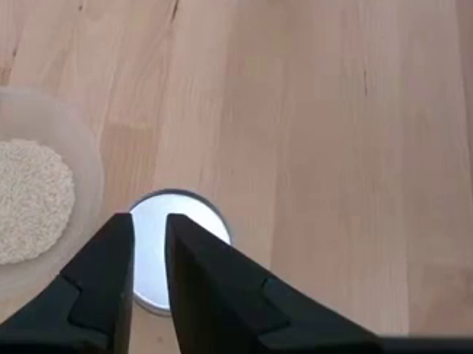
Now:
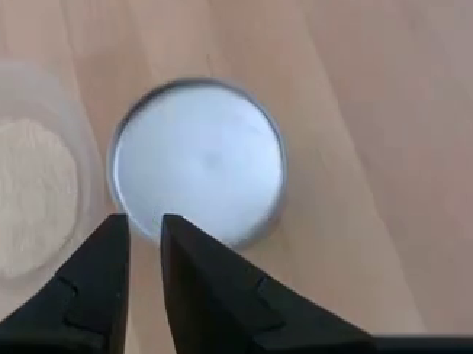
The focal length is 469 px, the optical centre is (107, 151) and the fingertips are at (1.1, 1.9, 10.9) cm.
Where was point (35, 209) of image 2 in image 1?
[29, 218]
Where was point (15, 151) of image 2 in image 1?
[31, 168]
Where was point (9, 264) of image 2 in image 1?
out of view
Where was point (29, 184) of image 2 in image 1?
[32, 198]
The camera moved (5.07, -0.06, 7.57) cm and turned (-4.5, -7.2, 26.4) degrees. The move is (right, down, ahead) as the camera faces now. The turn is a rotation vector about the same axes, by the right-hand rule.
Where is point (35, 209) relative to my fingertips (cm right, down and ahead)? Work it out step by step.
Same point in image 1: (29, 218)
Lens distortion: small
Without the rotation = (29, 218) rotated by (4.5, 7.2, -26.4) degrees = (116, 195)
Shift in x = 116 - 35 = 81 px
Pixels from centre = 116 - 107 = 9 px
Depth = (focal length × move right - pixels from centre × move ahead) / shift = (469 × 5.07 - 9 × 7.57) / 81 = (2377.83 - 68.13) / 81 = 2309.7 / 81 = 28.5 cm
Right of the camera = (x - centre x) × depth / focal length = (35 - 107) × 28.5 / 469 = -4.4 cm
Down from the camera = (y - centre y) × depth / focal length = (209 - 151) × 28.5 / 469 = 3.5 cm
From the fingertips = (right, down, depth) - fingertips = (-4.4, 3.5, 28.5) - (1.1, 1.9, 10.9) = (-5.5, 1.6, 17.6) cm
If I closed now, would that point be between the fingertips? no
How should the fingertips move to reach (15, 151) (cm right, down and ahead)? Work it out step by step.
Same point in image 1: (31, 168)
Lens distortion: small
Without the rotation = (31, 168) rotated by (4.5, 7.2, -26.4) degrees = (96, 151)
Shift in x = 96 - 15 = 81 px
Pixels from centre = 96 - 107 = -11 px
Depth = (focal length × move right - pixels from centre × move ahead) / shift = (469 × 5.07 - (-11) × 7.57) / 81 = (2377.83 - (-83.27)) / 81 = 2461.1 / 81 = 30.4 cm
Right of the camera = (x - centre x) × depth / focal length = (15 - 107) × 30.4 / 469 = -6.0 cm
Down from the camera = (y - centre y) × depth / focal length = (151 - 151) × 30.4 / 469 = 0.0 cm
From the fingertips = (right, down, depth) - fingertips = (-6.0, 0.0, 30.4) - (1.1, 1.9, 10.9) = (-7.1, -1.9, 19.5) cm
If I closed now, would that point be between the fingertips? no
